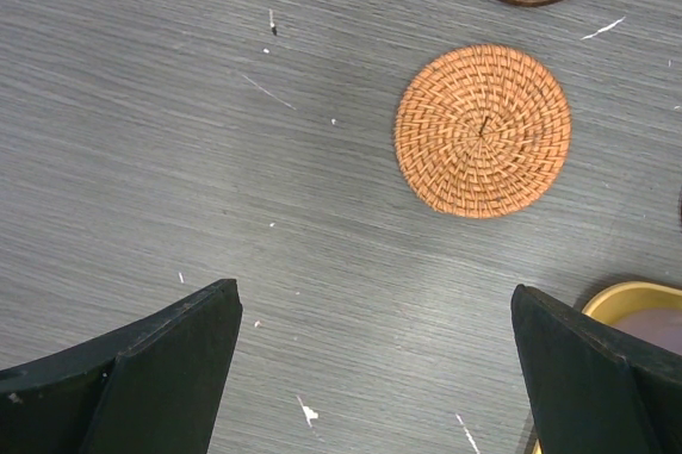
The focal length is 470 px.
- Were the yellow tray at (624, 298) exchanged with an item placed at the very middle of the picture, in which direction, right or left, would the item be carried?
- right
- Scanning sideways across the image, starting from which edge, left or right, would the yellow tray at (624, 298) turn up later?
- left
